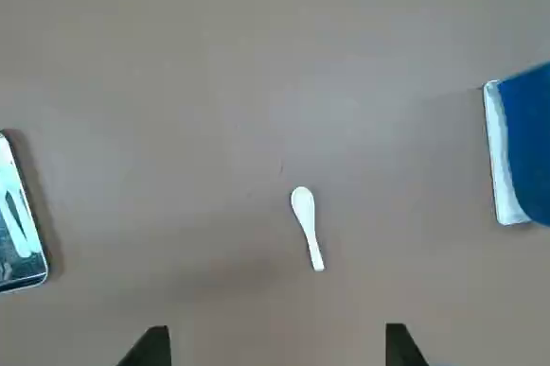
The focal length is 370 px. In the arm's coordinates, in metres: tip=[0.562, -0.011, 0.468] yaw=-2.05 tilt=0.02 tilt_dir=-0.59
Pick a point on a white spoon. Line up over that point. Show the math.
White spoon: at (303, 201)
Spot straight below the gripper: (296, 205)
Gap right in the image ≈ 0.011 m
Gap up in the image ≈ 0.006 m
Image right, in the arm's axes = (cos(yaw), sin(yaw)) = (cos(-2.05), sin(-2.05)) = (-0.461, -0.887)
Image up, in the arm's axes = (-sin(yaw), cos(yaw)) = (0.887, -0.461)
Move = gap right * image right + gap up * image up = 0.011 * (-0.461, -0.887) + 0.006 * (0.887, -0.461) = (0.000, -0.013) m
Target = tip + move = (0.562, -0.011) + (0.000, -0.013) = (0.562, -0.024) m
Distance to move = sqrt(0.000^2 + (-0.013)^2) = 0.013 m
Lined up to begin with (within 0.02 m)? 0.013 < 0.02, so yes
